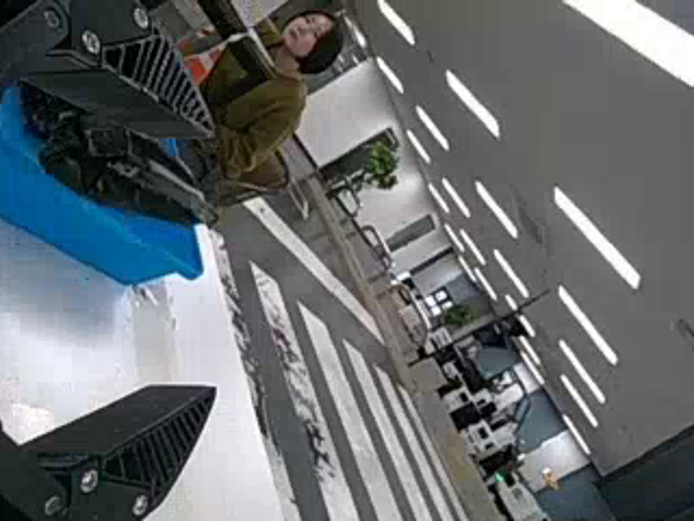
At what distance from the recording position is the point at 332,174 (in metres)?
7.70

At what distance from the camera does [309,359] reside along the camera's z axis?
137.08 inches

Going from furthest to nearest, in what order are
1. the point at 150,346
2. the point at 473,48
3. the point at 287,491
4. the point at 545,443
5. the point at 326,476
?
the point at 545,443, the point at 473,48, the point at 326,476, the point at 287,491, the point at 150,346

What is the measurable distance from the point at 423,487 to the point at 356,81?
5.78 meters

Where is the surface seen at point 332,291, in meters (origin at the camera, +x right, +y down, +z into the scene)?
(-0.160, 0.375, 5.658)

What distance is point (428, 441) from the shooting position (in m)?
5.97

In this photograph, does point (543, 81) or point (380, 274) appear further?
point (380, 274)

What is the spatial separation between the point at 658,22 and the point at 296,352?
2.83 m

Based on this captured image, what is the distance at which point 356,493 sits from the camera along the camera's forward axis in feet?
9.33

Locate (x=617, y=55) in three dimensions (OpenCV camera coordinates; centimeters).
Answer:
(162.2, -123.6, 269.5)

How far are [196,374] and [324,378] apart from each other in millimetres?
2990

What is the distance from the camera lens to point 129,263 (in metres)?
0.49

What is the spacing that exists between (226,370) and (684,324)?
4.28 m

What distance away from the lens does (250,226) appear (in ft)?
13.52

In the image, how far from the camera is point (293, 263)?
4.81 m

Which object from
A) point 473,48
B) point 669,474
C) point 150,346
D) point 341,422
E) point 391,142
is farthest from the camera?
point 391,142

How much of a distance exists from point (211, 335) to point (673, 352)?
4840mm

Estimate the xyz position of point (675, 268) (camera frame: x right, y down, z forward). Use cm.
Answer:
(247.2, 5.8, 335.0)

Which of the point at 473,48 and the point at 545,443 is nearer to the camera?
the point at 473,48

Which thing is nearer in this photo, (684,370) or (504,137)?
(684,370)

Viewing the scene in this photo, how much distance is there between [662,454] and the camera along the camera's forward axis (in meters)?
1.35

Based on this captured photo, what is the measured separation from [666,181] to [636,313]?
2.11 metres

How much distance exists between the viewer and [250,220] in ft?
13.90
